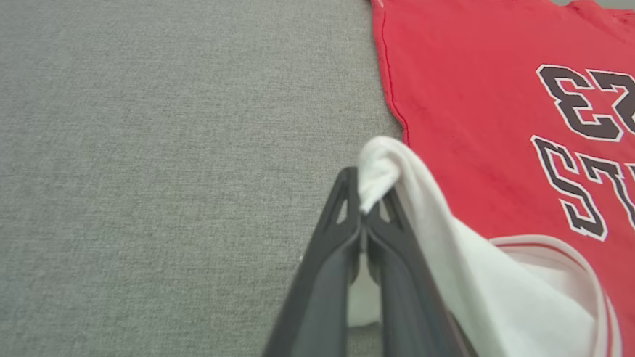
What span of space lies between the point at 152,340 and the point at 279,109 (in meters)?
0.14

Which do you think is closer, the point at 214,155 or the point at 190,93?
the point at 214,155

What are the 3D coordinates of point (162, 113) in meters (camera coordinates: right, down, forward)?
(-0.091, -0.039, 0.213)

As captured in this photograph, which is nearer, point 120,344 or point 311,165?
point 120,344

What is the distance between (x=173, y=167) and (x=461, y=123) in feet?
0.56

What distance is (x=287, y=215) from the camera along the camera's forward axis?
17.9 cm

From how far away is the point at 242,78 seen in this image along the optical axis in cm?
23.3

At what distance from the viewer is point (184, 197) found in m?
0.18

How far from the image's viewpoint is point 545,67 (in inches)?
10.38

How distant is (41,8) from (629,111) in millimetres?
466

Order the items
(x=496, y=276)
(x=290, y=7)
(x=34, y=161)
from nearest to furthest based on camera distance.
(x=496, y=276), (x=34, y=161), (x=290, y=7)

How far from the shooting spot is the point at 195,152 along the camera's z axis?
19.9cm

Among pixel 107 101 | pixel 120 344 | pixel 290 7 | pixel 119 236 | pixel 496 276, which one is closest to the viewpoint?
pixel 496 276

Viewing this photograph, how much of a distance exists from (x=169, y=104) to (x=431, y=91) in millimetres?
169

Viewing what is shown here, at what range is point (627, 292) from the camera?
0.16 metres

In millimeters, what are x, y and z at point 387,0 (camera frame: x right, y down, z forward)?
(66, -168, 316)

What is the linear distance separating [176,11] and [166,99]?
106 millimetres

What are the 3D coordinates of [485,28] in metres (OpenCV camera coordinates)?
(0.152, -0.136, 0.298)

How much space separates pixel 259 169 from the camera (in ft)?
0.64

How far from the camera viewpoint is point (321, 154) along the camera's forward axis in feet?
0.66

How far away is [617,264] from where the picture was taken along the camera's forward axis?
171 mm

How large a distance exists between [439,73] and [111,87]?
219 millimetres

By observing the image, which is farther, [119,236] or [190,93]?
[190,93]
